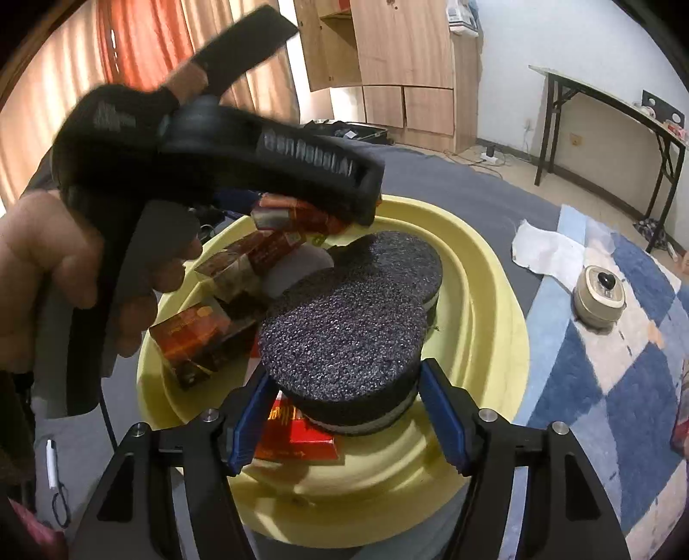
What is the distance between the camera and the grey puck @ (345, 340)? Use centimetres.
Looks like 9.5 cm.
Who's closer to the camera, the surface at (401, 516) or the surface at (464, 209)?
That would be the surface at (401, 516).
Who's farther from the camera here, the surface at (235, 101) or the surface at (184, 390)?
Looks like the surface at (235, 101).
